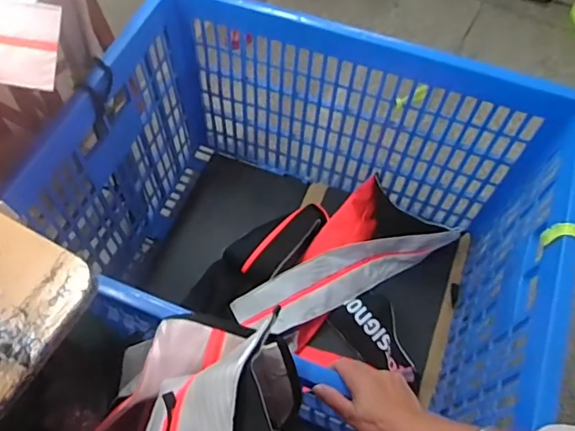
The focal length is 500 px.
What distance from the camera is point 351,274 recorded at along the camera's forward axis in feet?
3.78

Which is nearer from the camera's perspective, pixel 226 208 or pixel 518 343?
pixel 518 343

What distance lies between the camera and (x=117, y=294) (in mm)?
673

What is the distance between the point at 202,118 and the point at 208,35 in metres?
0.27

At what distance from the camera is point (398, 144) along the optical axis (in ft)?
3.59

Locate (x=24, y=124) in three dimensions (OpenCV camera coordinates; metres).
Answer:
(-0.719, -0.250, 1.341)

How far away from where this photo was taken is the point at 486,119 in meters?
0.96

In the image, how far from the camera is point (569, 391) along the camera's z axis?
118.2 cm

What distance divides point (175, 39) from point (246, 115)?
0.24m

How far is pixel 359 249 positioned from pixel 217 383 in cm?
74.3

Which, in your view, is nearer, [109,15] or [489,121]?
[489,121]

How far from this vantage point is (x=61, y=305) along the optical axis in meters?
0.48

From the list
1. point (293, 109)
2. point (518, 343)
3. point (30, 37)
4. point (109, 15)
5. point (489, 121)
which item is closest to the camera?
point (30, 37)

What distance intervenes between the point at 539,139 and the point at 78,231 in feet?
2.87

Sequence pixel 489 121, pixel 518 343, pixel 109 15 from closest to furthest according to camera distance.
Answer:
pixel 518 343
pixel 489 121
pixel 109 15

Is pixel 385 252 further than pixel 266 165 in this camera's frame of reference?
No

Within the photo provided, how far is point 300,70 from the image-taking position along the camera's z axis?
101.9 cm

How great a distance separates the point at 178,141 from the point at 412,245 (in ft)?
1.98

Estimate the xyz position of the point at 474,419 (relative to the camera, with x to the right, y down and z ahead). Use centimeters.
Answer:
(29.5, 32.3, 81.6)

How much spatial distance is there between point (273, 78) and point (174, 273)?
530mm

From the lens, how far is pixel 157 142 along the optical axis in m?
1.11

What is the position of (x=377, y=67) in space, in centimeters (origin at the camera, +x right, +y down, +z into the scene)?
(16.5, -27.2, 94.1)

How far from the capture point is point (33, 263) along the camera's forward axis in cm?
50.1
